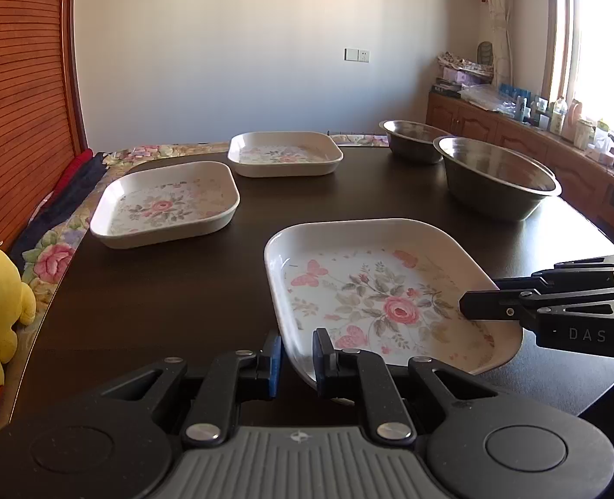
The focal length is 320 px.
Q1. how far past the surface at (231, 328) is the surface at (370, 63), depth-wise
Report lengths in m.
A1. approximately 1.649 meters

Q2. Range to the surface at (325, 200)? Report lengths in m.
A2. approximately 0.330 meters

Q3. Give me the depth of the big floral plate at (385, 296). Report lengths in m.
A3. approximately 0.200 meters

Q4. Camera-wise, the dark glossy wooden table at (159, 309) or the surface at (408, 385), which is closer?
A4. the surface at (408, 385)

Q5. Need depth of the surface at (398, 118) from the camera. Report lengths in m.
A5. approximately 2.076 meters

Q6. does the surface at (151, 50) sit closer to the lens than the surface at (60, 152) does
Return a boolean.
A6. false

